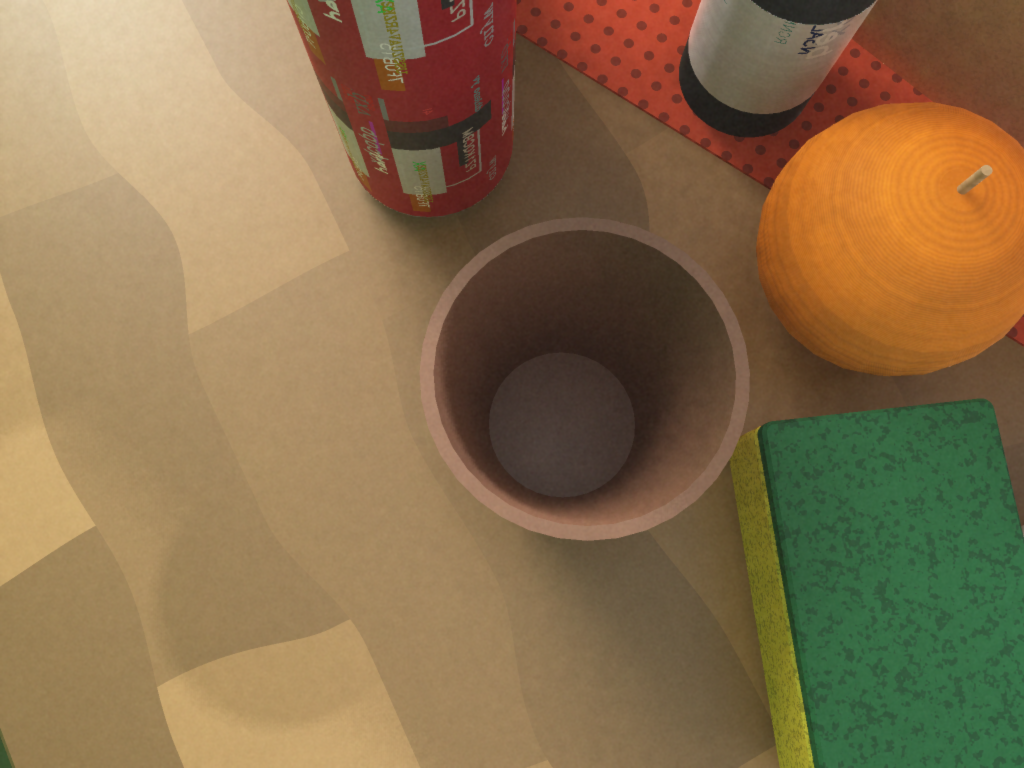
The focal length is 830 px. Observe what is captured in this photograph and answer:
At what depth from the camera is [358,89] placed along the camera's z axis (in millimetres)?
194

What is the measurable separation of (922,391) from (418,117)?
0.173 meters

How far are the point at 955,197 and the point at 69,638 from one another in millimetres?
263

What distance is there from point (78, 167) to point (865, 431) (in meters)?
0.252

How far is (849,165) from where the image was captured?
205 mm

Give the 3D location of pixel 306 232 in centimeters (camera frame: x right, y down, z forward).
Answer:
(-6.5, -4.8, 26.5)

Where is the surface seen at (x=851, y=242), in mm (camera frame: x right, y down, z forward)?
(82, -34, 202)

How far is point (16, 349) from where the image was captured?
257 mm

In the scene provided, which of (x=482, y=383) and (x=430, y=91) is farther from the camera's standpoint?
(x=482, y=383)

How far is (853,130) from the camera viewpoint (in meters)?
0.211

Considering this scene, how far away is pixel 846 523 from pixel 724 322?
6.9 cm

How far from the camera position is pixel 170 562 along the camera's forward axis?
24.4cm

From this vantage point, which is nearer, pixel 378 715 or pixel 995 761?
pixel 995 761

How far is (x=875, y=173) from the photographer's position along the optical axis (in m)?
0.201

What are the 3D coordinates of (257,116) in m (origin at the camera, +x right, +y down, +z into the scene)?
(-0.083, -0.088, 0.273)

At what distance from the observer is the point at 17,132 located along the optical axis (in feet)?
0.889

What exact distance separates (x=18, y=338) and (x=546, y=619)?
7.20 inches

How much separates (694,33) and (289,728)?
0.776 ft

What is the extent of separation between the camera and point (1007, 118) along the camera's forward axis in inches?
10.21

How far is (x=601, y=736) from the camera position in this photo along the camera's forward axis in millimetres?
236
